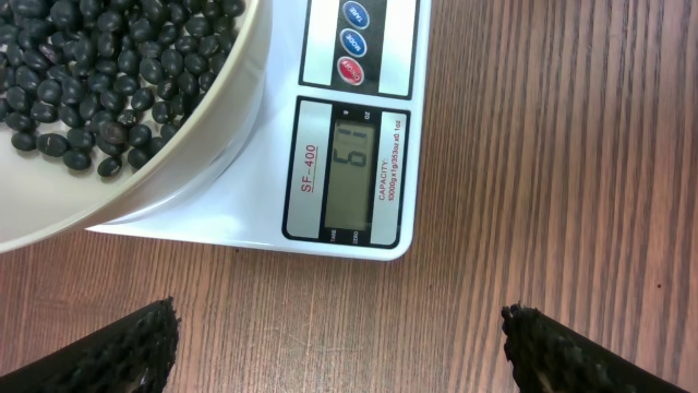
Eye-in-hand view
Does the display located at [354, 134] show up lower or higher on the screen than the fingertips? Higher
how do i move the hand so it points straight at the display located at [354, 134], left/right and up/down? 0.003 m to the right and 0.025 m up
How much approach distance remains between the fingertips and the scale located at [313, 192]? 0.078 m
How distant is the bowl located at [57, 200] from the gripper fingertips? 0.125 m
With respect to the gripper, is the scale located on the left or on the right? Left
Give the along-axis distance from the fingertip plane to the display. 0.094 m
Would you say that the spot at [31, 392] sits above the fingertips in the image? No
